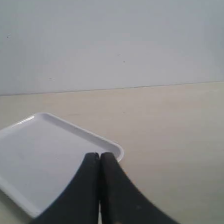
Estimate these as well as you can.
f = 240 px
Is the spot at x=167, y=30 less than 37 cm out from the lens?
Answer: no
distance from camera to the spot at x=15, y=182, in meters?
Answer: 0.396 m
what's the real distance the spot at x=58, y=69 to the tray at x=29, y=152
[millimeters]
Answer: 285 mm
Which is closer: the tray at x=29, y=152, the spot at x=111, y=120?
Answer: the tray at x=29, y=152
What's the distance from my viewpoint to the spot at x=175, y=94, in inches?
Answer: 27.0 in
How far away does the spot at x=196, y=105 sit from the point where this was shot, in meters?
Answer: 0.622 m
